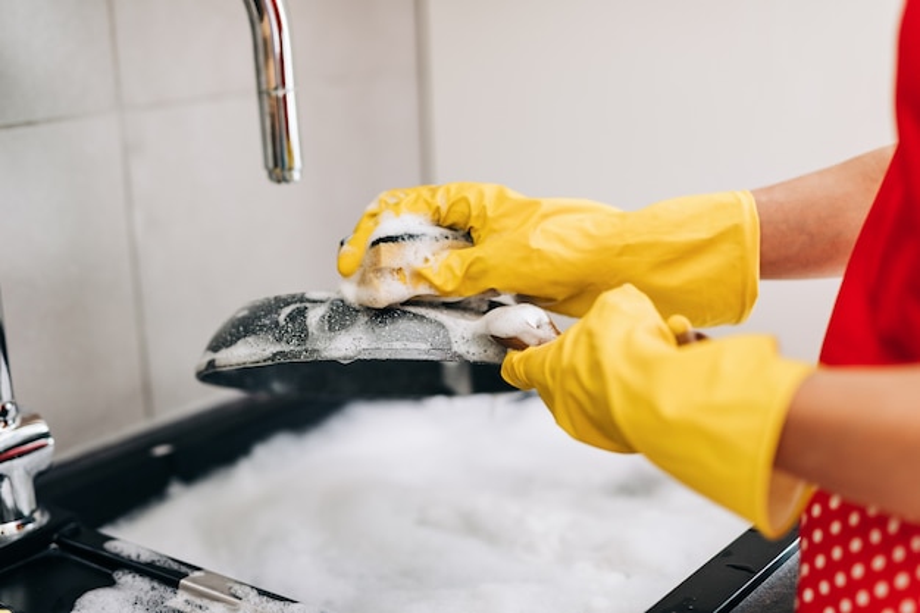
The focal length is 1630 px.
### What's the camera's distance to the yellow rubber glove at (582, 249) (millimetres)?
1111 millimetres

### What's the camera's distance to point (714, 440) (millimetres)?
817 millimetres

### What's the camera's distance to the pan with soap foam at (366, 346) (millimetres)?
1063 millimetres

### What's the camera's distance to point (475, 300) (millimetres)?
1127 millimetres

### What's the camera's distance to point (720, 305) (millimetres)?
1117 millimetres

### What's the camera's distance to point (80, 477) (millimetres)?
1269 millimetres

